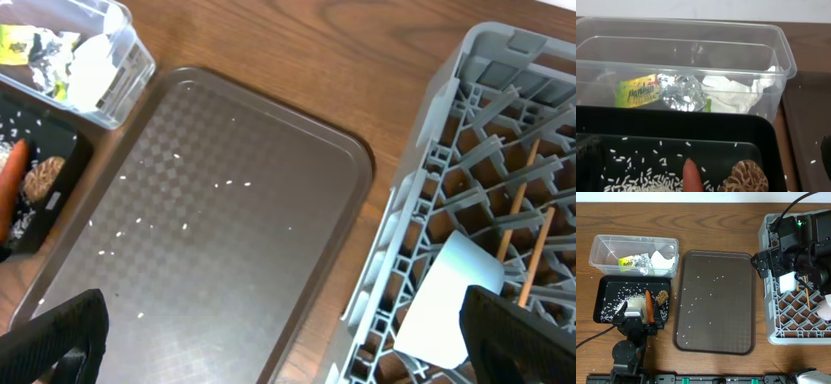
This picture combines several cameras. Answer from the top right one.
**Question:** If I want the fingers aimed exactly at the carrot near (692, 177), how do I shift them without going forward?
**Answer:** left 0.022 metres and down 0.131 metres

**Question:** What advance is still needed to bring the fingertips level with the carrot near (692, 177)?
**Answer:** 0.087 metres

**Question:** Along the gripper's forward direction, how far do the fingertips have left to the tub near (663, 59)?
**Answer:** 0.291 metres

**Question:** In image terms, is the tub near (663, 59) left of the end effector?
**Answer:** yes

